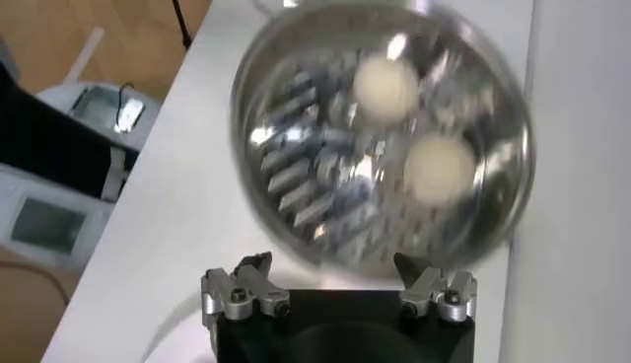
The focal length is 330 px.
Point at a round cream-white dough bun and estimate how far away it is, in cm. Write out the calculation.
Position in the image: (386, 82)
Opposite edges: (353, 85), (417, 94)
Size in the image = √((417 - 353)² + (94 - 85)²) = 65 px
True size ≈ 7.4 cm
Distance = focal length · true size / size in the image = 330 · 7.4 / 65 = 37.6 cm
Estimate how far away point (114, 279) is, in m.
0.428
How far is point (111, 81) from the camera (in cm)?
127.8
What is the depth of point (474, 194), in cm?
35.5
